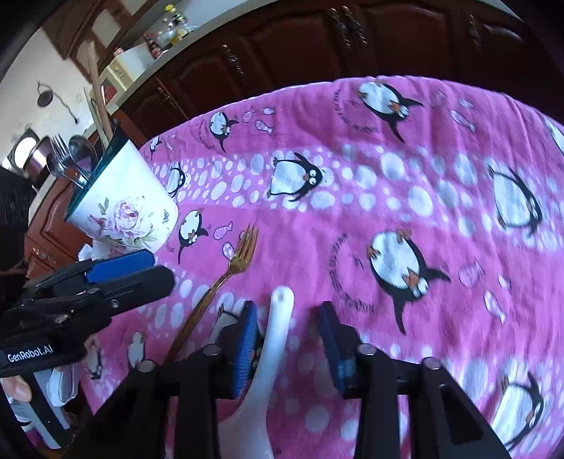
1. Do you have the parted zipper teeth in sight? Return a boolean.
false
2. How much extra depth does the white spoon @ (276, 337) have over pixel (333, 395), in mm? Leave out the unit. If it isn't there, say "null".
29
